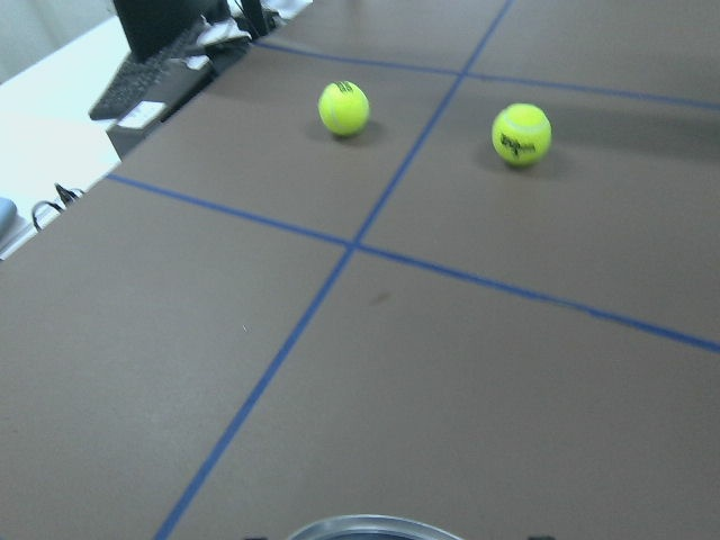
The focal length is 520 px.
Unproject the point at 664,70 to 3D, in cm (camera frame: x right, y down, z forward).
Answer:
(43.0, -28.5, 73.5)

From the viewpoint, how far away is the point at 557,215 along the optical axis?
56.0 centimetres

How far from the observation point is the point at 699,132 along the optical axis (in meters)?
0.636

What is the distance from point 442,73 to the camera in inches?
30.87

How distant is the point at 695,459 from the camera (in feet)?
1.243

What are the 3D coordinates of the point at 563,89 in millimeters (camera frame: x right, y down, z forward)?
(282, -254, 724)

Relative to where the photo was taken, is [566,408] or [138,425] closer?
[566,408]

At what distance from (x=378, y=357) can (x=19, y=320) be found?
0.377 metres

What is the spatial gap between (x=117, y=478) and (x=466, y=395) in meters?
0.288

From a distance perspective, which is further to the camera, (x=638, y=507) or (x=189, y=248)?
(x=189, y=248)

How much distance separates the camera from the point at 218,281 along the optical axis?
0.546 m

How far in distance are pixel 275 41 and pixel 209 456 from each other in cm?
73.1

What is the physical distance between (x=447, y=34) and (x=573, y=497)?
0.738m

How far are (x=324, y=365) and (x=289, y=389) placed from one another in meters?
0.037

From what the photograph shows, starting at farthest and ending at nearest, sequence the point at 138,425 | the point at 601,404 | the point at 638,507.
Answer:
1. the point at 138,425
2. the point at 601,404
3. the point at 638,507

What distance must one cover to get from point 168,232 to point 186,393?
22.2cm

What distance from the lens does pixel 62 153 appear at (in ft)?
3.402

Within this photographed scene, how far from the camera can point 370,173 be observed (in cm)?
64.1

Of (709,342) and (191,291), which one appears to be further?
(191,291)

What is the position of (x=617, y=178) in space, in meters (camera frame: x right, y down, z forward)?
(0.291, -0.106, 0.592)

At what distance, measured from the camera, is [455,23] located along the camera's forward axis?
882 mm

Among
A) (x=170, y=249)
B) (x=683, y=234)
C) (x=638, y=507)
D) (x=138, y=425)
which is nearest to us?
(x=638, y=507)

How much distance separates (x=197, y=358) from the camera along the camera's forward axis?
48.5 cm
